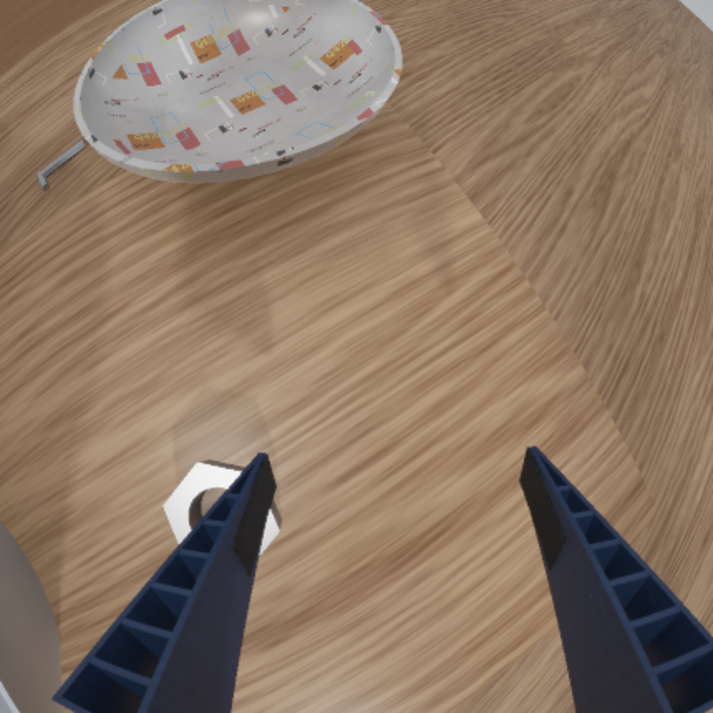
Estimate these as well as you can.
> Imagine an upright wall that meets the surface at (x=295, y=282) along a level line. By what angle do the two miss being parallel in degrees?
90
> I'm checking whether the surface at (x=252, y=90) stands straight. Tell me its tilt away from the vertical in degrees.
90
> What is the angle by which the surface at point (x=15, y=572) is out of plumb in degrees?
30
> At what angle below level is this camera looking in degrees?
76
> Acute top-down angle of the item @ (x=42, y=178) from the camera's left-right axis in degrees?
42
